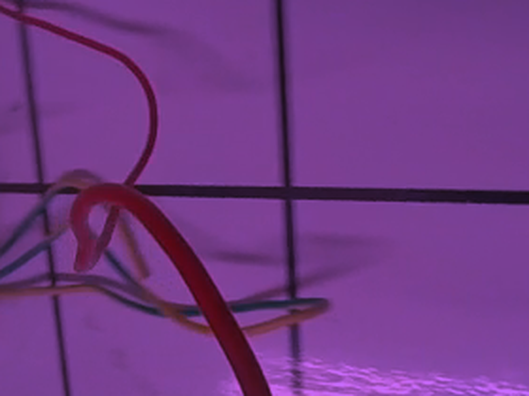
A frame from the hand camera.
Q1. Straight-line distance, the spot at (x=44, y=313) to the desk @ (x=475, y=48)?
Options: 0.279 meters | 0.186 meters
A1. 0.186 meters

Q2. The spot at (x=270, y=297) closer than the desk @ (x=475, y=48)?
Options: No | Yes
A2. No

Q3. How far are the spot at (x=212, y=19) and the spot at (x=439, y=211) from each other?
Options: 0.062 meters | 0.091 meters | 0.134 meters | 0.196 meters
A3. 0.091 meters

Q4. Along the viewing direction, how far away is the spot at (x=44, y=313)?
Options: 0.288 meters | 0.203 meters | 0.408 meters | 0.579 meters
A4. 0.288 meters

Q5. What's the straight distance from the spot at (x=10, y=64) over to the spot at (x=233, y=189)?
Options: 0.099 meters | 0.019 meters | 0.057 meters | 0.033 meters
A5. 0.099 meters

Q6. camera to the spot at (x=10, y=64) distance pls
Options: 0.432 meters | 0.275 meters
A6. 0.275 meters

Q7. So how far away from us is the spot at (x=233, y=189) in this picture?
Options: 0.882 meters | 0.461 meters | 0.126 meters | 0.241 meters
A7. 0.241 meters

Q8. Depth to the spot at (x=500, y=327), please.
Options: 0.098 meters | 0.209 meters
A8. 0.209 meters

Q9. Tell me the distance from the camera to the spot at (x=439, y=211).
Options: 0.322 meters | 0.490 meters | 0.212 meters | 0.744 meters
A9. 0.212 meters

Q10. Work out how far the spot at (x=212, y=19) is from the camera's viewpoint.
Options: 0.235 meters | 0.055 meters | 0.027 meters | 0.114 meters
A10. 0.235 meters

